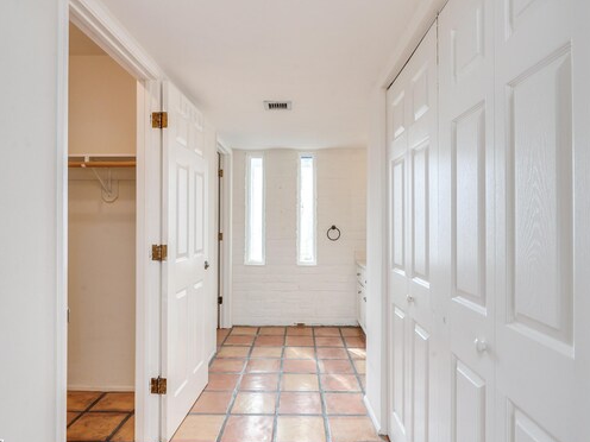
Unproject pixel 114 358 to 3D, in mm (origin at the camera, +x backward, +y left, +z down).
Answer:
(-2770, 1359, 1033)

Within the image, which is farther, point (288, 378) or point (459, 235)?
point (288, 378)

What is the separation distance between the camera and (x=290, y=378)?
124 inches

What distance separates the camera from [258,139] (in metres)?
4.23

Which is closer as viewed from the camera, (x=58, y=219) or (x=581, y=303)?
(x=581, y=303)

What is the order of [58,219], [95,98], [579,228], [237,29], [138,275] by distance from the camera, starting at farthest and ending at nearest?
[95,98]
[138,275]
[237,29]
[58,219]
[579,228]

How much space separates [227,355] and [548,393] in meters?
3.28

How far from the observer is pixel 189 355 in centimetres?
262

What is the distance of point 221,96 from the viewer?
275 centimetres

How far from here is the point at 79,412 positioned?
2.50 m

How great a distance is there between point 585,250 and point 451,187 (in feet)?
2.26

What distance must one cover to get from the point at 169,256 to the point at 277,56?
1.32 metres

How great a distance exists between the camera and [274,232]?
15.8 feet

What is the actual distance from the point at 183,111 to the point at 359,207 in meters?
2.90

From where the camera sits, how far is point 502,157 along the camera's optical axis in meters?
1.02

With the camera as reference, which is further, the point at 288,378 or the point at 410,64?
the point at 288,378

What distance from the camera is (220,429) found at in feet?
7.77

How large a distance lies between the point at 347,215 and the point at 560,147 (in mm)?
4044

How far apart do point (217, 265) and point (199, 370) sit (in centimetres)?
164

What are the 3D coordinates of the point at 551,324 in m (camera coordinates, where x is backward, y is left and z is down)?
(-0.83, -0.55, 0.22)

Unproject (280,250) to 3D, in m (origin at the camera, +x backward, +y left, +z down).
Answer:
(-4.82, 0.20, 0.37)

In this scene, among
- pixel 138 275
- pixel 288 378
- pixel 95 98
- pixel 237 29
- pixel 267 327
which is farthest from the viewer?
pixel 267 327

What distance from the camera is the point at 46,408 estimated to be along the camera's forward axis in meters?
1.21
